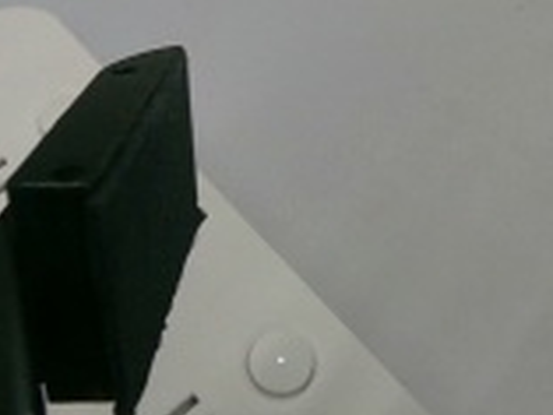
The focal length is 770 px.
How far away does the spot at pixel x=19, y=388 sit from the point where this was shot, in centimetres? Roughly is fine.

about 6 centimetres

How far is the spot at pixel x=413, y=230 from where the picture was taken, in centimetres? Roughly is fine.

about 22 centimetres

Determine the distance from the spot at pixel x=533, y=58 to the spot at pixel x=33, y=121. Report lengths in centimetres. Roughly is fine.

about 16 centimetres

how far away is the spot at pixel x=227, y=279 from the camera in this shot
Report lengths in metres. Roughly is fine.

about 0.18 metres

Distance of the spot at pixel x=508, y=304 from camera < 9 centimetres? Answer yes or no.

no

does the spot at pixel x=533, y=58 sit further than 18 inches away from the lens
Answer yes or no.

no

